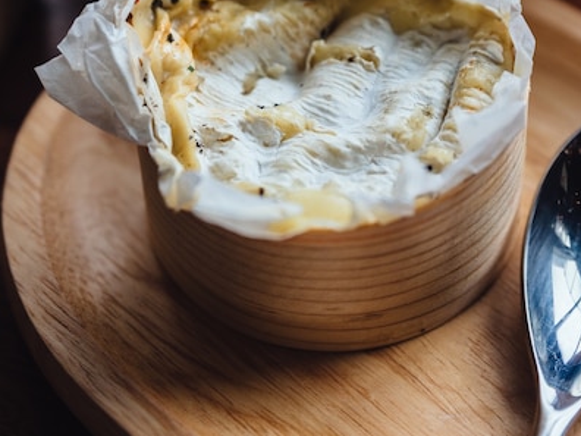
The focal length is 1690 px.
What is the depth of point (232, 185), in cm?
41.1
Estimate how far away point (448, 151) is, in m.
0.42
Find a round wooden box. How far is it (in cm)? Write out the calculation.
Pixel: (345, 264)
Opposite edges: (178, 282), (506, 244)
Size in pixels = sqrt((506 - 178)**2 + (282 - 244)**2) = 330 px
Real size ~ 8.3 cm
Distance = focal length * real size / size in pixels = 1690 * 8.3 / 330 = 42.5 cm
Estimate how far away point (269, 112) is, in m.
0.44
